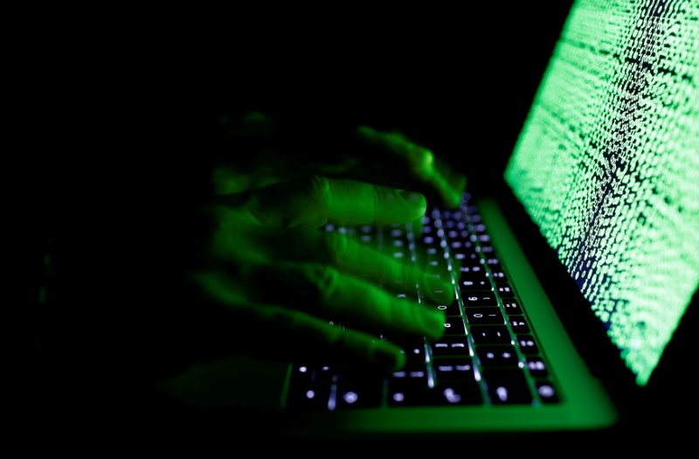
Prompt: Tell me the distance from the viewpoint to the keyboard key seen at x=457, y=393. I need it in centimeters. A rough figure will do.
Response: 19 cm

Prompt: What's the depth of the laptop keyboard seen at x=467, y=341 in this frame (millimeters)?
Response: 217 mm

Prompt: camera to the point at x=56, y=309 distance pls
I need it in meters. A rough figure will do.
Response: 0.24 m

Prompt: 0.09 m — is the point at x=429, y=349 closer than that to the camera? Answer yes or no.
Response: no

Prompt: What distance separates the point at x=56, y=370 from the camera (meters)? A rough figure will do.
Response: 0.22 m

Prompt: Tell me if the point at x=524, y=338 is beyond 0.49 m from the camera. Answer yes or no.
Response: no

